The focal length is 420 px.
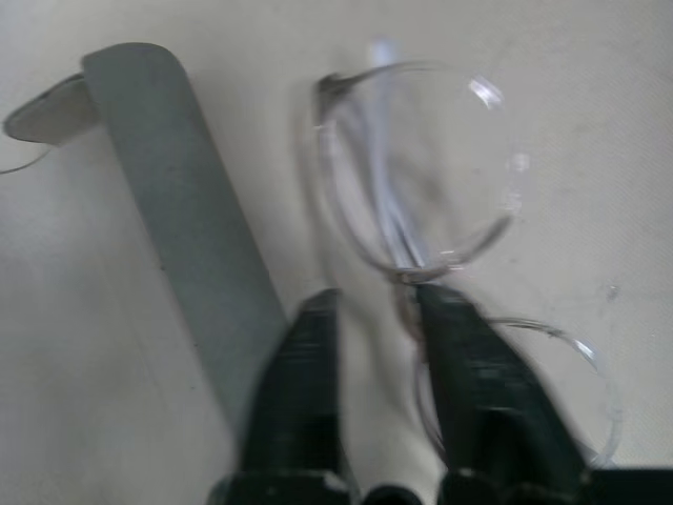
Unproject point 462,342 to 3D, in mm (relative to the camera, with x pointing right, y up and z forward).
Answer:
(23, -16, 76)

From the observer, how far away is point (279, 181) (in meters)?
0.123

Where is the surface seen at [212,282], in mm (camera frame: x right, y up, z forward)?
(-32, -7, 109)

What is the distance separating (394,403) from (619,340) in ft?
0.209

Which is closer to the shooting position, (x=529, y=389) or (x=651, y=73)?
(x=529, y=389)

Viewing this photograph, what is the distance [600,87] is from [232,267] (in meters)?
0.109

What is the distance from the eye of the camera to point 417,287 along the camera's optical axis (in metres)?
0.105

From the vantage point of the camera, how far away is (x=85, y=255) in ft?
0.428

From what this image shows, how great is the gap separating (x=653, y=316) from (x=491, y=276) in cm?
4.3

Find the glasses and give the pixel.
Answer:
(442, 200)

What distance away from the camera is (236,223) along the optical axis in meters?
0.113

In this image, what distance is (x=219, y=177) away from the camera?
114 mm

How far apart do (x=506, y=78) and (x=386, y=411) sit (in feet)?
0.324

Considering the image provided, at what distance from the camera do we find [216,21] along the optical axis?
0.122 meters

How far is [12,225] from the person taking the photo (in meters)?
0.134

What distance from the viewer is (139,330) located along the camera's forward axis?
127 mm

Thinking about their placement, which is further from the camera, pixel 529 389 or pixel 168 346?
pixel 168 346
